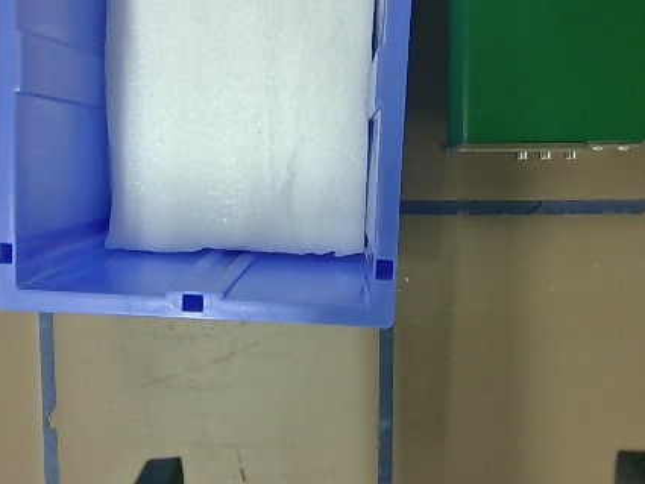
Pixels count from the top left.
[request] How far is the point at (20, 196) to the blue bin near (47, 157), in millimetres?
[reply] 35 millimetres.
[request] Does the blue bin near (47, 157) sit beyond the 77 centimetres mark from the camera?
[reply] No.
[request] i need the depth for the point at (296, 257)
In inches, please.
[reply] 18.3 inches.
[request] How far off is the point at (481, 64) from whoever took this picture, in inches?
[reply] 15.7 inches.
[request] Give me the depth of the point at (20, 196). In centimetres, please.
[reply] 35.7 centimetres.
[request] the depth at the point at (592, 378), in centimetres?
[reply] 49.5 centimetres.
